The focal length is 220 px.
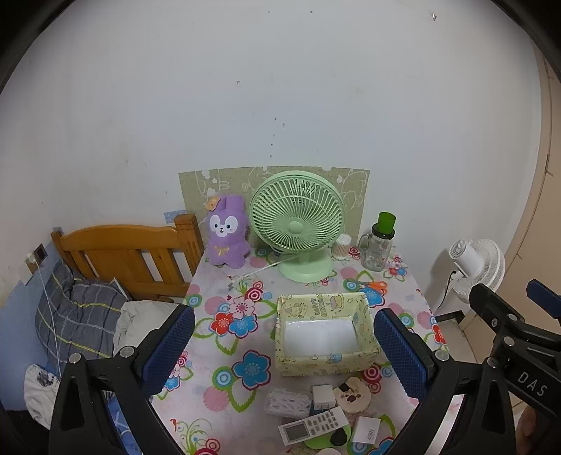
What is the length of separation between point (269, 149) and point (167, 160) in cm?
33.2

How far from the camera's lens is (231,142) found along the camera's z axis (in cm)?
56.7

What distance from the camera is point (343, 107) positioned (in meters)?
0.504

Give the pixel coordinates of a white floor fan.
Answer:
(477, 266)

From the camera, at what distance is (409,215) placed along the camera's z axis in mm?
710

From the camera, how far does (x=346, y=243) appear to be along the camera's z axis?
0.678m

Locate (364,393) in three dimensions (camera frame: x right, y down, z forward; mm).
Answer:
(170, 309, 346)

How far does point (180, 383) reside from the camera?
0.369 metres

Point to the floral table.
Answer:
[224,353]

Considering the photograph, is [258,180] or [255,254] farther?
[255,254]

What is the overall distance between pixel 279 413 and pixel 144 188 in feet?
2.550

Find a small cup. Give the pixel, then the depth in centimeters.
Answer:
(342, 247), 68.5 centimeters

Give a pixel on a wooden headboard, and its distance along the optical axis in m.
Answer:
(126,251), 0.746 m

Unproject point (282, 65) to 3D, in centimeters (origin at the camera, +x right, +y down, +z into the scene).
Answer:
(-0.1, -48.5, 43.2)

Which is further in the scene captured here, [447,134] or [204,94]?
[447,134]

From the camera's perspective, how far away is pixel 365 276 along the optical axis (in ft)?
2.116

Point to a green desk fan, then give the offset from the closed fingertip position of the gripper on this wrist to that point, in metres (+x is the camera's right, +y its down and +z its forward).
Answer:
[298,223], offset (0.033, -0.081, 0.334)

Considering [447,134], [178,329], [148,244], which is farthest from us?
[148,244]

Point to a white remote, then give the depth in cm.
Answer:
(314, 426), 28.6 cm

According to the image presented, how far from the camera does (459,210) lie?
688 millimetres

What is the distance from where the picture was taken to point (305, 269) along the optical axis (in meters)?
0.654

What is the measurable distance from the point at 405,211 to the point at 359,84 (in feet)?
1.553

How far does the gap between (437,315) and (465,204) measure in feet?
2.983
